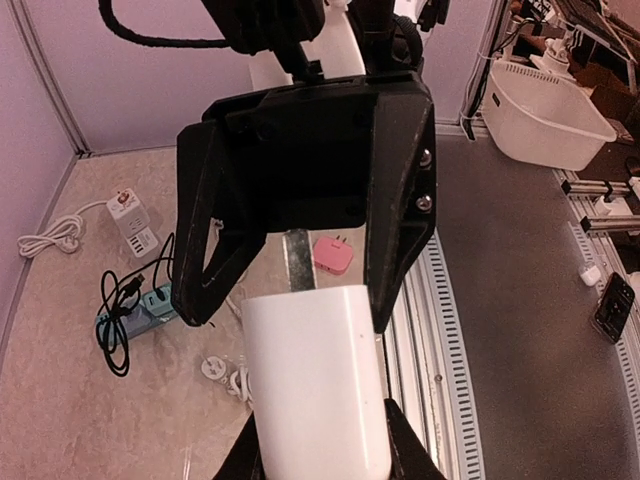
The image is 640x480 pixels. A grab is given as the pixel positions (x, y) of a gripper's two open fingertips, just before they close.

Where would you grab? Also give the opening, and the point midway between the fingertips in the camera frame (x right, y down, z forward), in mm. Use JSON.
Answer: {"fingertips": [[207, 385], [230, 360]], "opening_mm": 52, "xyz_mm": [-148, 190, 473]}

